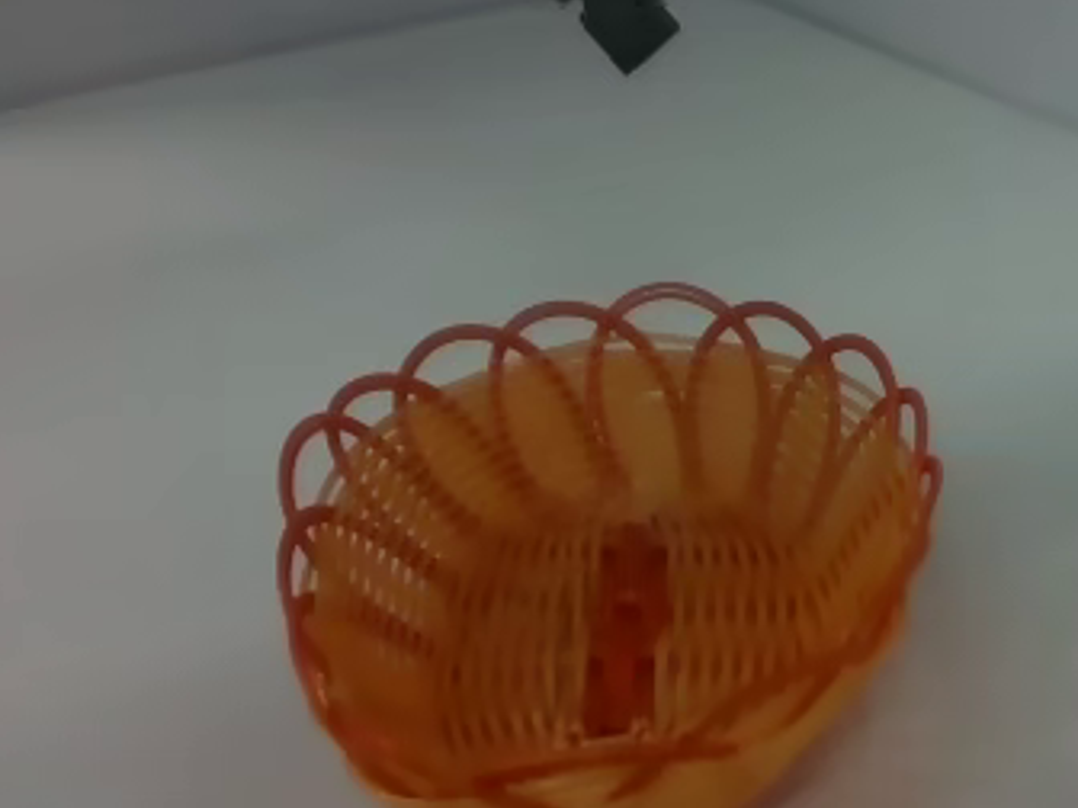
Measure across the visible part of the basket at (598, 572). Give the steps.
True span ~ 13.1 cm
Edges: (291, 630), (927, 528)
Apparent span = sqrt((927 - 291)**2 + (630 - 528)**2) = 644 px
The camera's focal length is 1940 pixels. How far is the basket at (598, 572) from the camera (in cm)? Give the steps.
Depth = focal length * true span / apparent span = 1940 * 13.1 / 644 = 39.5 cm
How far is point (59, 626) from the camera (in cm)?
47.2
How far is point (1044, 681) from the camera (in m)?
0.423
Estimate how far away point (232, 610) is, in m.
0.473
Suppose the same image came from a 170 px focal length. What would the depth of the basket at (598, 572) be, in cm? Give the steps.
Depth = focal length * true span / apparent span = 170 * 13.1 / 644 = 3.5 cm
